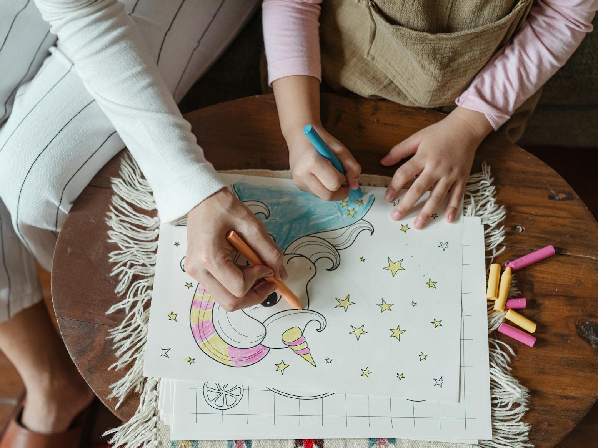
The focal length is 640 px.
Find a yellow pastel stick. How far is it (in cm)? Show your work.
Position in the image: (502, 291)
Opposite edges: (498, 310), (508, 267)
Span in the image = √((508 - 498)² + (310 - 267)²) = 44 px
Actual span ≈ 4.2 cm
Distance = focal length · actual span / span in the image = 640 · 4.2 / 44 = 61.1 cm
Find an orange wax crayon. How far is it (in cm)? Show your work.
Position in the image: (258, 261)
Opposite edges: (229, 233), (301, 308)
Span in the image = √((301 - 229)² + (308 - 233)²) = 104 px
Actual span ≈ 9.5 cm
Distance = focal length · actual span / span in the image = 640 · 9.5 / 104 = 58.5 cm
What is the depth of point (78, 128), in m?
0.65
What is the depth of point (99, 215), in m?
0.63
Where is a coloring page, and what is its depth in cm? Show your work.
Position in the image: (351, 409)
Opposite edges: (171, 438), (487, 355)
Span in the image = √((487 - 171)² + (438 - 355)²) = 327 px
Actual span ≈ 29.3 cm
Distance = focal length · actual span / span in the image = 640 · 29.3 / 327 = 57.3 cm
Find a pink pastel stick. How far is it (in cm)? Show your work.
Position in the image: (531, 258)
Opposite edges: (506, 267), (554, 248)
Span in the image = √((554 - 506)² + (267 - 248)²) = 52 px
Actual span ≈ 4.9 cm
Distance = focal length · actual span / span in the image = 640 · 4.9 / 52 = 60.3 cm
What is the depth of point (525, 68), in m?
0.66
